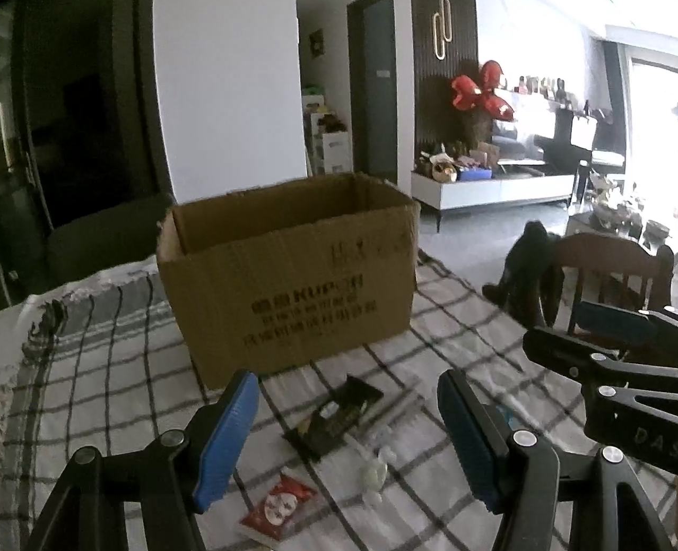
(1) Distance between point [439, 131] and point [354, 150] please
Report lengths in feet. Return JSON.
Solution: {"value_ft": 4.0}
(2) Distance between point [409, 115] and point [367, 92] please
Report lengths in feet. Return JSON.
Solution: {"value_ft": 3.0}
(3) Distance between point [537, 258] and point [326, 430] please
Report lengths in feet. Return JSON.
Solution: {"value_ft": 1.3}
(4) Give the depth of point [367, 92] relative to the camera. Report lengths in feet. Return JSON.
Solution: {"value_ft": 9.6}
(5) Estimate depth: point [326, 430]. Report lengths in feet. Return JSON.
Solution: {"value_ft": 0.8}
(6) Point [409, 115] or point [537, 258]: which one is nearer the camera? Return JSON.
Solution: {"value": "point [537, 258]"}
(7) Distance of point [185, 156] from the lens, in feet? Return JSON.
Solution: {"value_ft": 3.8}
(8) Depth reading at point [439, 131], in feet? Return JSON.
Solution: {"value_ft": 7.8}
